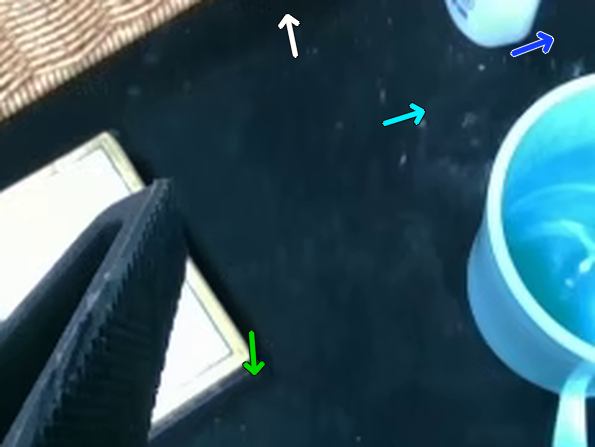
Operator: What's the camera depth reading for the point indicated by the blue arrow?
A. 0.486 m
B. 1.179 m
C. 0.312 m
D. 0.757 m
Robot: C
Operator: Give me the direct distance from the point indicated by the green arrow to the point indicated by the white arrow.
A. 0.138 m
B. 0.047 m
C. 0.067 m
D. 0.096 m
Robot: A
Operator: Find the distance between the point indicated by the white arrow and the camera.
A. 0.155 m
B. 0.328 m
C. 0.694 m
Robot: B
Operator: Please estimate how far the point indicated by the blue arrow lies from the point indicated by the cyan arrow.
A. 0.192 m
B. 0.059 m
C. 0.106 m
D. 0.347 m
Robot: B
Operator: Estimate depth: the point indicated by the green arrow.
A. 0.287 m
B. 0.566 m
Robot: A
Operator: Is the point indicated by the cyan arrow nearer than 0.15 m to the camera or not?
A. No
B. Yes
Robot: A
